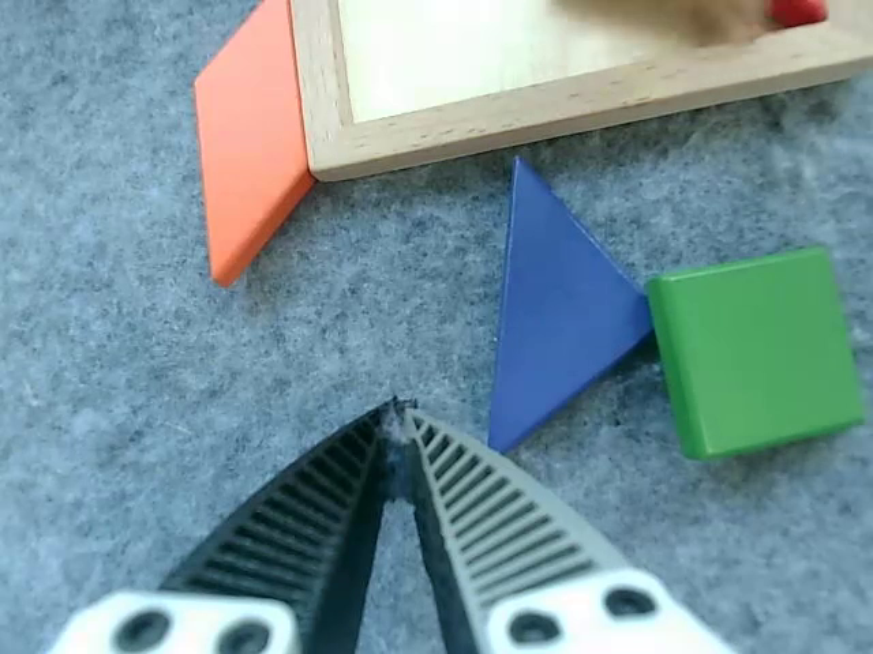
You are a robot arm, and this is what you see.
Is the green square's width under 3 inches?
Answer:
yep
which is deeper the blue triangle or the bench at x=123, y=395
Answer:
the bench
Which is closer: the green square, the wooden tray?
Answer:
the green square
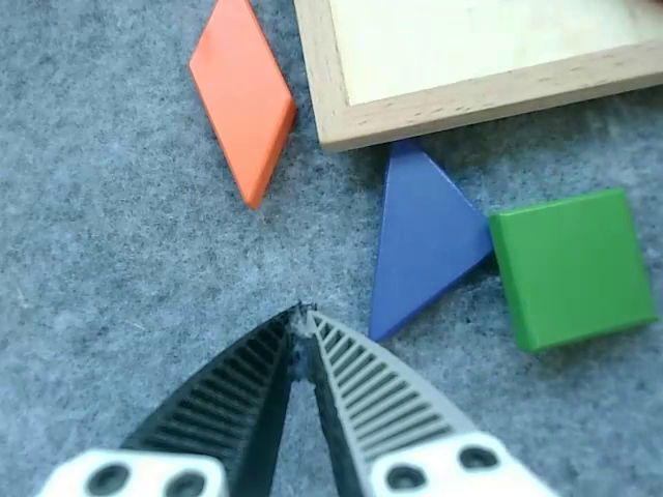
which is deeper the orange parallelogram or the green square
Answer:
the orange parallelogram
